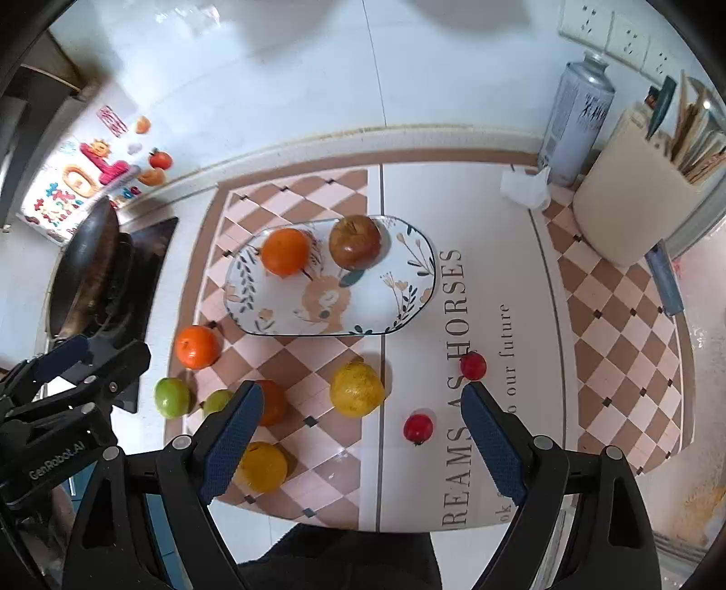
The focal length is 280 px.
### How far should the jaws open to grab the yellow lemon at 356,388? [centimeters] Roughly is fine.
approx. 5 cm

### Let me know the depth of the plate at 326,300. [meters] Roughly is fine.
approx. 0.35 m

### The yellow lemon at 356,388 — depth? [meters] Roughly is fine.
approx. 0.26 m

